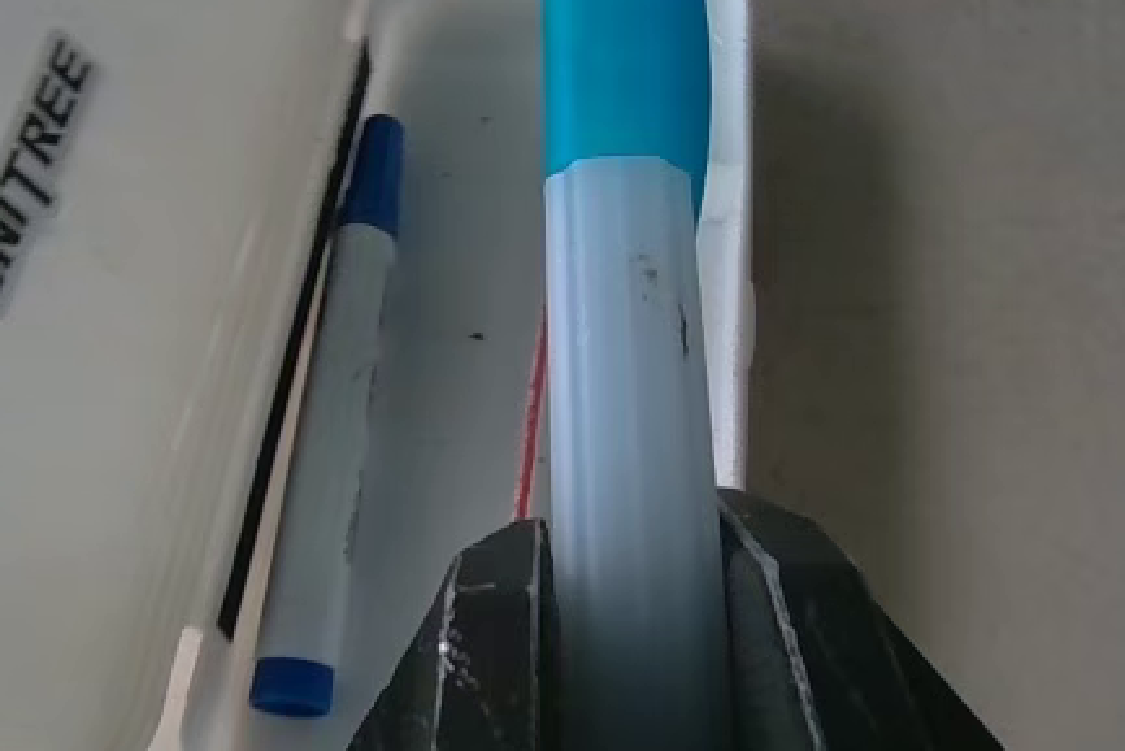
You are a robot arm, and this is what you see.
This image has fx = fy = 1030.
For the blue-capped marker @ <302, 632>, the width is 0.5 inches.
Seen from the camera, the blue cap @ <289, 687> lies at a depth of 6.4 inches.
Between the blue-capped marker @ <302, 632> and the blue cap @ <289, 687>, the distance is 0.4 inches.
